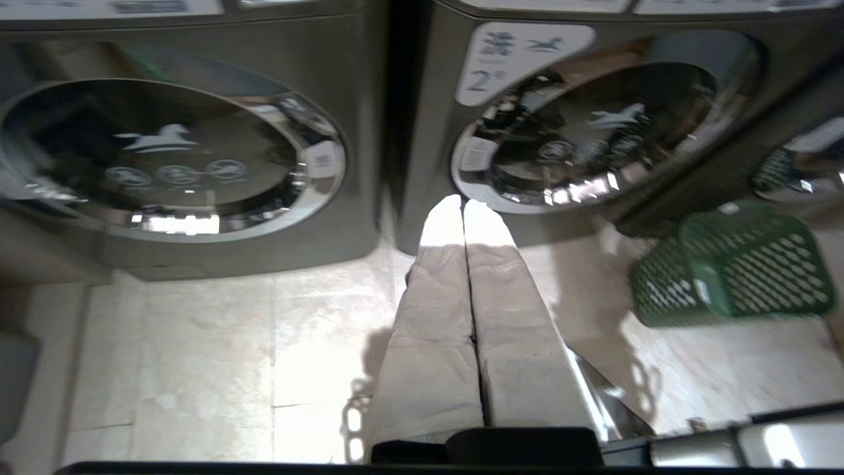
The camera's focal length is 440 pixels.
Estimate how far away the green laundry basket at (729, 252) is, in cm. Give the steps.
Actual size ≈ 30.4 cm
Edges: (726, 208), (735, 320)
Apparent size = √((735 − 726)² + (320 − 208)²) = 112 px
Depth = focal length × actual size / apparent size = 440 × 30.4 / 112 = 119.4 cm
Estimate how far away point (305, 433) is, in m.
1.072
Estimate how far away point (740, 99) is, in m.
0.745
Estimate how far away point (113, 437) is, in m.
1.018
